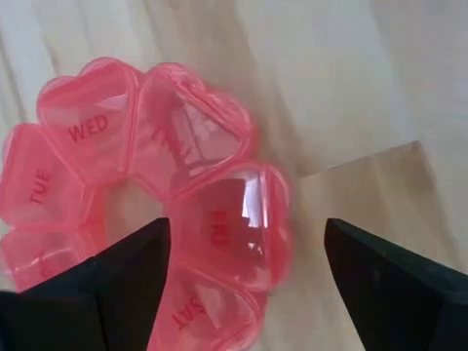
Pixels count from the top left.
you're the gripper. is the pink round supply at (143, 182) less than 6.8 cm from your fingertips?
Yes
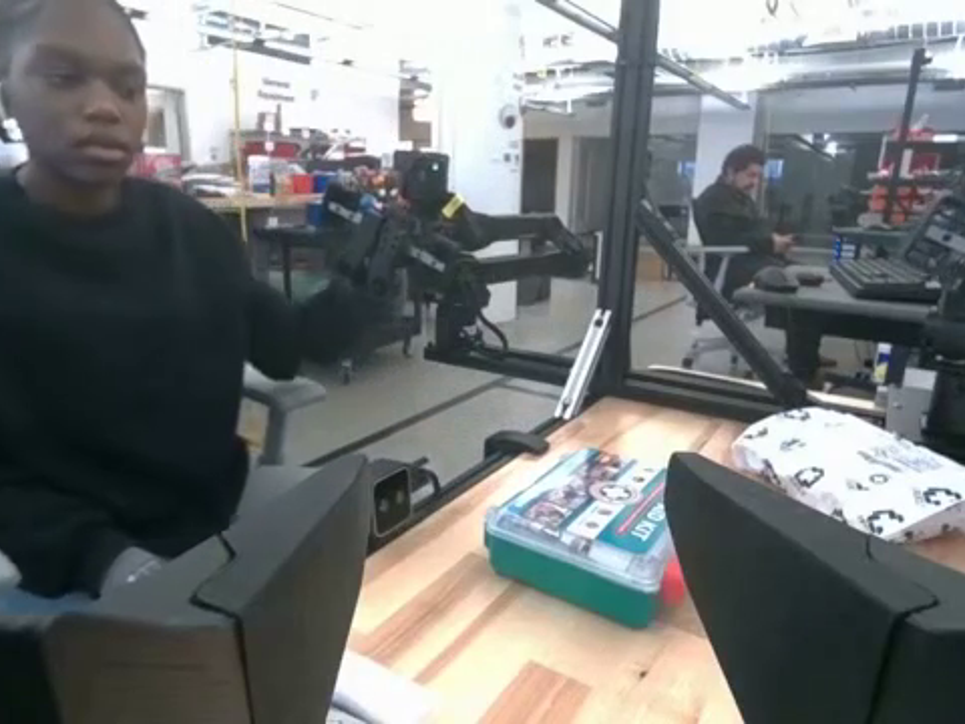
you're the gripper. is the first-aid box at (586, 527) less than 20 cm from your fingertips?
No
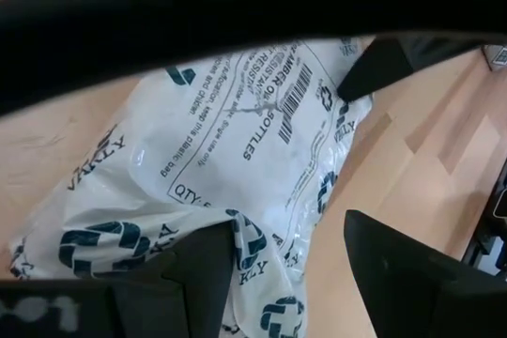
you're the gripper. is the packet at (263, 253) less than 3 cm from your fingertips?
Yes
